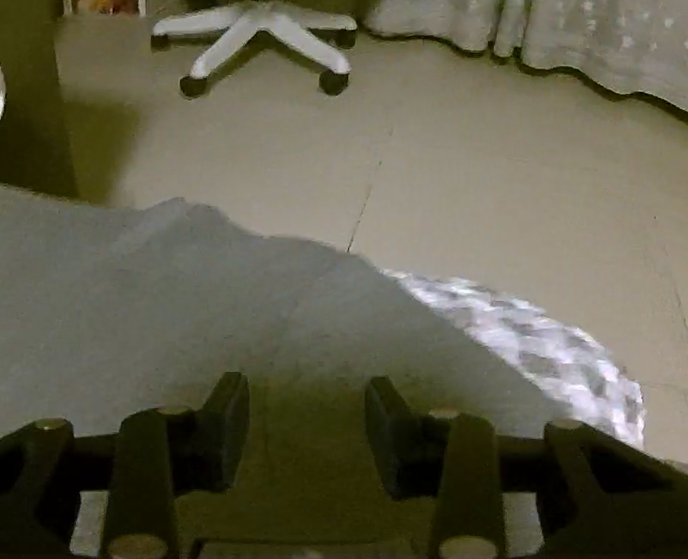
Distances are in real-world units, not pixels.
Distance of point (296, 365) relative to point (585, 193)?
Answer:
~1.069 meters
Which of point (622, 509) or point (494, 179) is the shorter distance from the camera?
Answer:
point (622, 509)
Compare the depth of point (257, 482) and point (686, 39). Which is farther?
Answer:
point (686, 39)
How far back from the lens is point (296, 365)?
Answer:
~0.214 meters
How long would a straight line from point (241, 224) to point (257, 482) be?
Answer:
~0.764 meters
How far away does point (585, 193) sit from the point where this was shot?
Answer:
~1.116 meters
